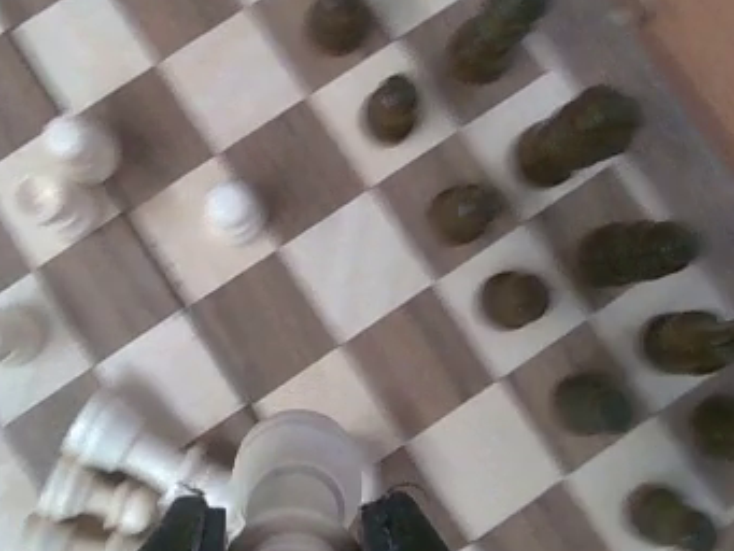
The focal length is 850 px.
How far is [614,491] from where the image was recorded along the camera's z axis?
0.231 meters

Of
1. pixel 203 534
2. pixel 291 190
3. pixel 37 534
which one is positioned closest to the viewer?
pixel 203 534

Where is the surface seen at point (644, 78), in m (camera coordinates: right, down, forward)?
(0.076, -0.055, 0.239)

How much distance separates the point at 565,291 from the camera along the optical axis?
23.3 centimetres

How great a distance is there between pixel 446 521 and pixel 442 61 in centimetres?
12.3

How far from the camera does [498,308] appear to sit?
0.711 feet

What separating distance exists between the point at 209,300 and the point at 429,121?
77mm

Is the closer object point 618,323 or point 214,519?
point 214,519

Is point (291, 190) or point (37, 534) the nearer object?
point (37, 534)

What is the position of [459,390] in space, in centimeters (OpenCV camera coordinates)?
(2.4, 3.0, 22.8)

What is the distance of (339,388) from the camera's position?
225 mm

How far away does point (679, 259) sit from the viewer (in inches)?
7.70

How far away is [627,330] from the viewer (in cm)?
23.4

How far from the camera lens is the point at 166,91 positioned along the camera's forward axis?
0.739 feet

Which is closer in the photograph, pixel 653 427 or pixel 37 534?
pixel 37 534

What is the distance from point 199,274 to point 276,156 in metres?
0.038

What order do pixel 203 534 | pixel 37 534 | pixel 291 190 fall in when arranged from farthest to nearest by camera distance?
pixel 291 190 > pixel 37 534 > pixel 203 534

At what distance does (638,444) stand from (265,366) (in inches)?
3.95

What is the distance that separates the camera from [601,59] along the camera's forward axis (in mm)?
239

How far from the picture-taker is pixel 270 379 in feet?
0.732

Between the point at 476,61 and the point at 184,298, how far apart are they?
0.099 metres

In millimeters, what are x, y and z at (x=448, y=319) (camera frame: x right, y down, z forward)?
(21, 12, 229)

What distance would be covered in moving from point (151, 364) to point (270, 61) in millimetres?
88
